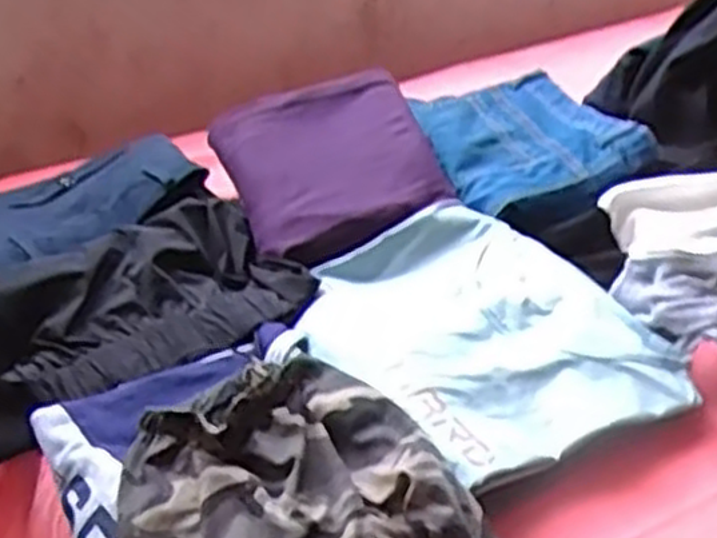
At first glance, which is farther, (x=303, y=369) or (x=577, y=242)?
(x=577, y=242)

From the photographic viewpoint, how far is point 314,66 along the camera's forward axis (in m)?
1.304

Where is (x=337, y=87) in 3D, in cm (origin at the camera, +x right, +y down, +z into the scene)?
(-2.1, -18.1, 94.4)

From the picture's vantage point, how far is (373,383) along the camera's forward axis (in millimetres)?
694

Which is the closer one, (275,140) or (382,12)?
(275,140)

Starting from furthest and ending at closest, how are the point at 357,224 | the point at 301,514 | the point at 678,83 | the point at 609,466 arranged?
1. the point at 678,83
2. the point at 357,224
3. the point at 609,466
4. the point at 301,514

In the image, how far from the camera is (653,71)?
1029 millimetres

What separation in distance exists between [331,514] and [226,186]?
0.402m

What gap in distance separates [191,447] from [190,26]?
0.681 metres

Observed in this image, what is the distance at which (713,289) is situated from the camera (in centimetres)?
73.8

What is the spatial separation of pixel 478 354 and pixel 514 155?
0.299 metres

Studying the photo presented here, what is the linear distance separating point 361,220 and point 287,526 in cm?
31.9

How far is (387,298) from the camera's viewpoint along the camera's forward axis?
2.585ft

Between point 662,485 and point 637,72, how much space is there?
574mm

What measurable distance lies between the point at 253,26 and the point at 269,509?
776 mm

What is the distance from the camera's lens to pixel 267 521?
60.2 centimetres

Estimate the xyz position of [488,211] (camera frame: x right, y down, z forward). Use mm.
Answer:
(120, -53, 872)

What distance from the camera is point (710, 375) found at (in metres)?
0.758

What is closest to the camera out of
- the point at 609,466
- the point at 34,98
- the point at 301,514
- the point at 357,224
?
the point at 301,514

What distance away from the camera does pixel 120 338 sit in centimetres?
76.5

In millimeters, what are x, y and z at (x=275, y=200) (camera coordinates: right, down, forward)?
(-74, -61, 853)

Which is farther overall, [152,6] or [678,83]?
[152,6]

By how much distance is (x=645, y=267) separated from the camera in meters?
0.784
